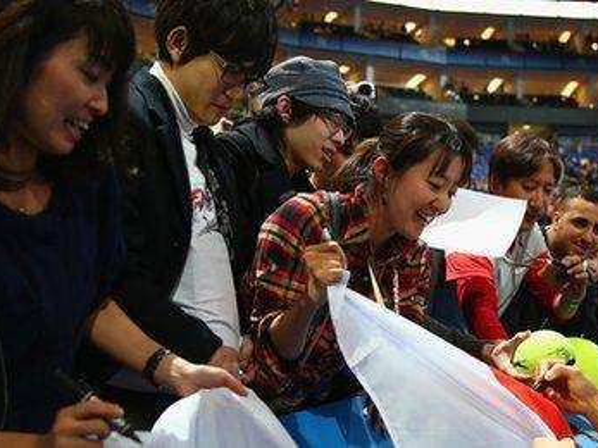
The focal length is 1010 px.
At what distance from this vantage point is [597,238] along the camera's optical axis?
13.6ft

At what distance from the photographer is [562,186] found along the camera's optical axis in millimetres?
4636

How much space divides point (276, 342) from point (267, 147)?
30.3 inches

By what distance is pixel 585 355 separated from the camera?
8.77 ft

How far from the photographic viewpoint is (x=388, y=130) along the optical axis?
265cm

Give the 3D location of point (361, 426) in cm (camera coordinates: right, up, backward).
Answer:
(16, -54, -268)

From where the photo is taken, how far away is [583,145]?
31.7 meters

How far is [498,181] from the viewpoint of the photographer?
364cm

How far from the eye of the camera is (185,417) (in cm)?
206

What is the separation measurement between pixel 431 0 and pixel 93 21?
3608 cm

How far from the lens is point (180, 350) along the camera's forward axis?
2.07 meters

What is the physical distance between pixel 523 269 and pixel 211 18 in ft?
5.74

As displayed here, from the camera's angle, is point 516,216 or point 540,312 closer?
point 516,216

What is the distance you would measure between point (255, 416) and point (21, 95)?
0.85 m

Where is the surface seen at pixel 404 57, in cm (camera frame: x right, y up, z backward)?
(355, 562, -3413)

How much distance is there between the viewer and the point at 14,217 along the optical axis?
1.67 meters

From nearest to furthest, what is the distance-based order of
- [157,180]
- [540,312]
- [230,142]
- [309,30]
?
[157,180] → [230,142] → [540,312] → [309,30]

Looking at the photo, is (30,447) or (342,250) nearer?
(30,447)

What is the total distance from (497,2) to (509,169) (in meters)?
35.2

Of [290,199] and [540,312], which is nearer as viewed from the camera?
[290,199]

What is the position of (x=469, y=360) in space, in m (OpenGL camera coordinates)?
(0.40, -0.32, -2.35)

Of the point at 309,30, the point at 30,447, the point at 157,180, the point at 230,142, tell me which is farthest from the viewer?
the point at 309,30

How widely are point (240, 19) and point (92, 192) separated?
647 millimetres
